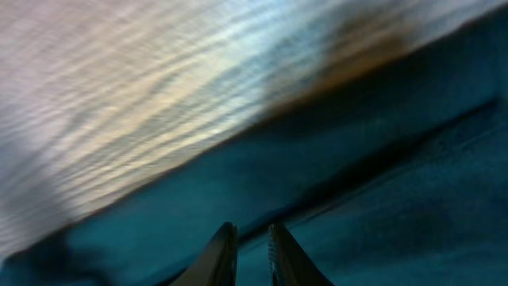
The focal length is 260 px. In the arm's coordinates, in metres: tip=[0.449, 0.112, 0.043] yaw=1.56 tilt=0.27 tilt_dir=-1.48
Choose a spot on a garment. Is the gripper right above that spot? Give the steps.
Garment: pixel (405, 229)
Going straight down, the gripper lands at: (275, 171)
Offset right in the image ≈ 0.067 m
Offset up in the image ≈ -0.021 m
Image right, in the arm's axes = (cos(yaw), sin(yaw)) = (cos(1.56), sin(1.56)) = (0.011, 1.000)
Image up, in the arm's axes = (-sin(yaw), cos(yaw)) = (-1.000, 0.011)
Move = offset right × image right + offset up × image up = 0.067 × (0.011, 1.000) + (-0.021) × (-1.000, 0.011) = (0.022, 0.067) m
Goal = tip + move = (0.449, 0.112) + (0.022, 0.067) = (0.471, 0.179) m
Distance to move = √(0.022² + 0.067²) = 0.071 m
Lined up (within 0.02 m)? 0.071 ≥ 0.02, so no
